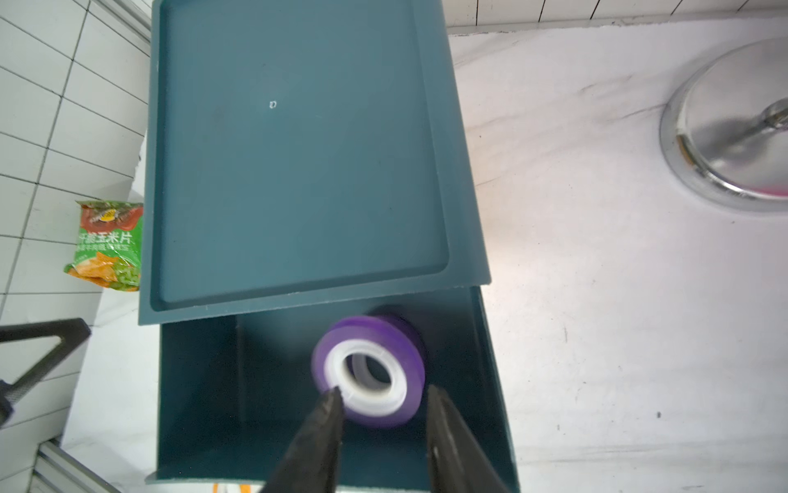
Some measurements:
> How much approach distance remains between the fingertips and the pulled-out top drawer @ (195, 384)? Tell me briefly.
Still 6.2 cm.
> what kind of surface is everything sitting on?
it's a white, marble-look surface with faint grey veins.
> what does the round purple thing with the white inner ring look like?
it looks like a roll of tape.
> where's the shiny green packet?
it's next to the teal drawer unit, on its left side.
